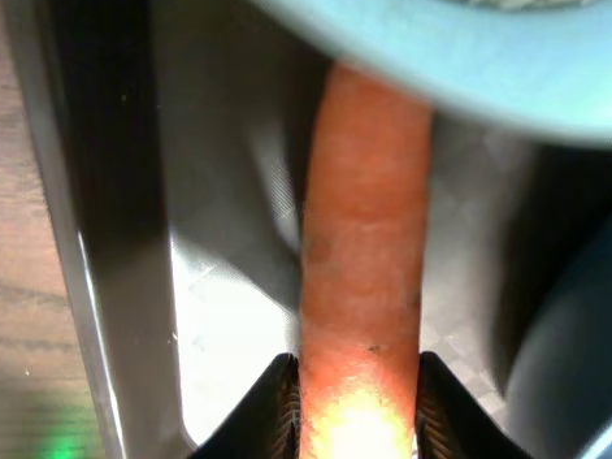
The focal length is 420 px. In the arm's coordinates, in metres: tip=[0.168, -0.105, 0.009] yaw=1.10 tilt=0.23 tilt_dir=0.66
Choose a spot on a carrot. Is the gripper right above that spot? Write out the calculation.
Carrot: at (364, 226)
Where the gripper would land: (353, 374)
Error right in the image ≈ 0.002 m
Error up in the image ≈ 0.039 m
Image right, in the arm's axes = (cos(yaw), sin(yaw)) = (cos(1.10), sin(1.10)) = (0.454, 0.891)
Image up, in the arm's axes = (-sin(yaw), cos(yaw)) = (-0.891, 0.454)
Move = error right × image right + error up × image up = 0.002 × (0.454, 0.891) + 0.039 × (-0.891, 0.454) = (-0.034, 0.019) m
Target = tip + move = (0.168, -0.105) + (-0.034, 0.019) = (0.134, -0.086) m
Length of the move = √((-0.034)² + 0.019²) = 0.039 m
Lined up (within 0.02 m)? 0.039 ≥ 0.02, so no
